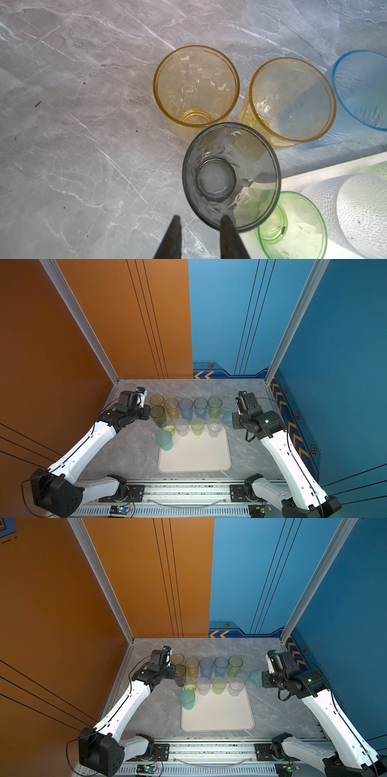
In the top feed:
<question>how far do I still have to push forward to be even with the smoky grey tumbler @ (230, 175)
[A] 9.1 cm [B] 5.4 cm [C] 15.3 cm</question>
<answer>[C] 15.3 cm</answer>
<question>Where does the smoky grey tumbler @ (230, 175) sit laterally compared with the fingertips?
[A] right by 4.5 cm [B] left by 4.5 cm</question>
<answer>[A] right by 4.5 cm</answer>
